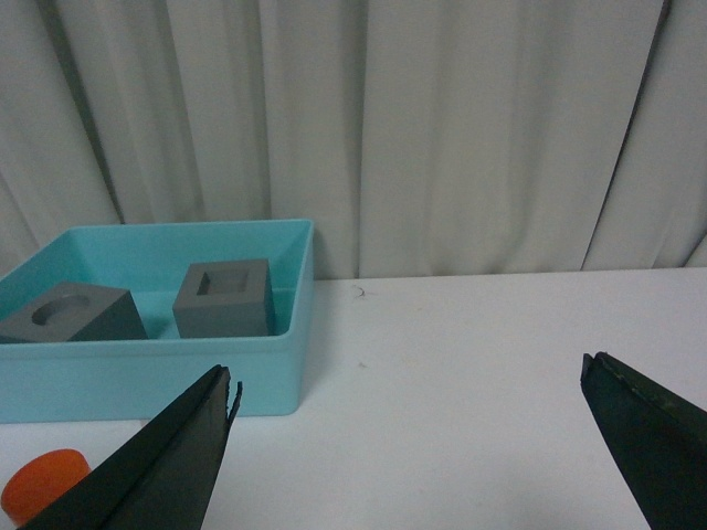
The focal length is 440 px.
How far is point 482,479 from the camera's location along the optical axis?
1.173 ft

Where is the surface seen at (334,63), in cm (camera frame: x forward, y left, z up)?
(46.9, 2.2, 22.2)

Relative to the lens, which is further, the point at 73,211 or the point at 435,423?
the point at 73,211

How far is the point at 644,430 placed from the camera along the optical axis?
0.269 ft

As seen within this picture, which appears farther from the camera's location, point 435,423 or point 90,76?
point 90,76

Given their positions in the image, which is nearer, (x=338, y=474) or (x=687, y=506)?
(x=687, y=506)

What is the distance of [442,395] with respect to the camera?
435 mm

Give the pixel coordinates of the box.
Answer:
(155, 381)

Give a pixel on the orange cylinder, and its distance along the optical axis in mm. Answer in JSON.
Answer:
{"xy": [44, 480], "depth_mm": 282}

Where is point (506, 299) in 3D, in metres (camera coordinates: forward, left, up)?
(0.569, -0.197, -0.038)

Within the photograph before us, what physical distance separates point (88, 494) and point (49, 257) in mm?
556

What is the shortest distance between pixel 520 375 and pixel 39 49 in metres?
0.607

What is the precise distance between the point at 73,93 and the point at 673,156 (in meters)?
0.703

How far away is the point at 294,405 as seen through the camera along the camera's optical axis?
41.4cm

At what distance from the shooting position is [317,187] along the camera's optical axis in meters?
0.542

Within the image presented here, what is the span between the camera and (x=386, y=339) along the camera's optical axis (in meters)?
0.508

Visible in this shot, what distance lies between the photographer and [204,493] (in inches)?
3.42

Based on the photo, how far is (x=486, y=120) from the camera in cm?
50.7

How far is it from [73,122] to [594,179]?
0.623m
